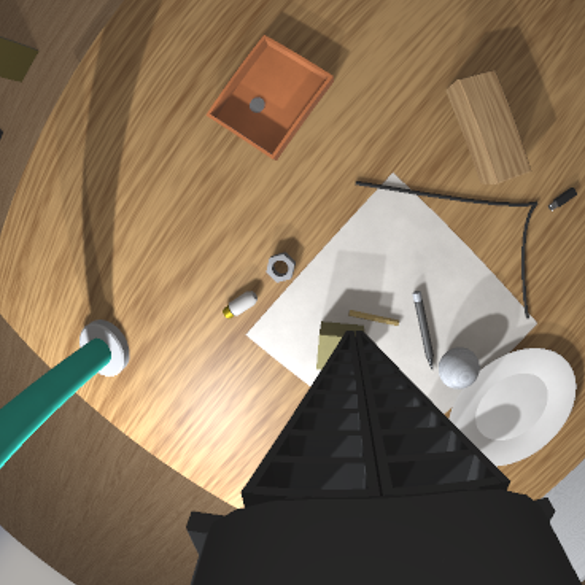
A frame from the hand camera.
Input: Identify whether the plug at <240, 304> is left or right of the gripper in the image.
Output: Looks like left.
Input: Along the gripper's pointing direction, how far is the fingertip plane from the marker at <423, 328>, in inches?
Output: I'd say 10.8 inches.
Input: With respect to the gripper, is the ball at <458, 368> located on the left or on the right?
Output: From what I can see, right.
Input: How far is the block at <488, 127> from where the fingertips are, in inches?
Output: It measures 12.7 inches.
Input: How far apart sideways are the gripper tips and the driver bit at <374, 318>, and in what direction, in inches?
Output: Approximately 1.6 inches right.
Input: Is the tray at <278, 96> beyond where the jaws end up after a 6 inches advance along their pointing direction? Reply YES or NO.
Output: YES
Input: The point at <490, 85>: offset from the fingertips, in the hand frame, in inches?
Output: Move 6.6 inches right, 7.3 inches up and 9.6 inches forward.
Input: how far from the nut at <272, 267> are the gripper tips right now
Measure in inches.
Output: It measures 11.7 inches.
